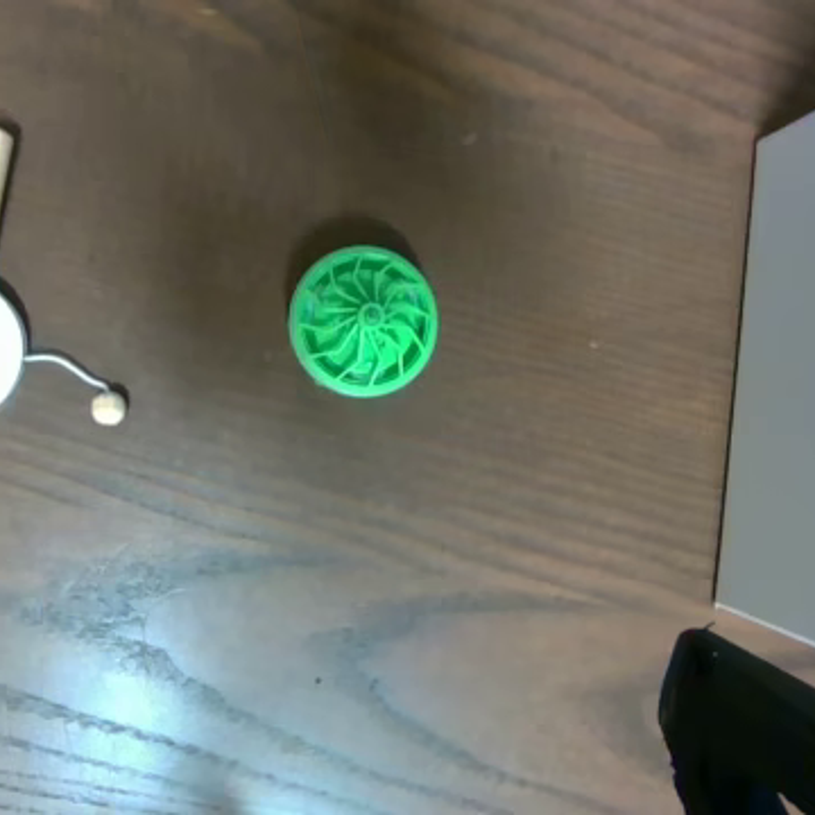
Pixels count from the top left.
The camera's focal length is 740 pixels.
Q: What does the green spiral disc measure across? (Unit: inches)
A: 2.0 inches.
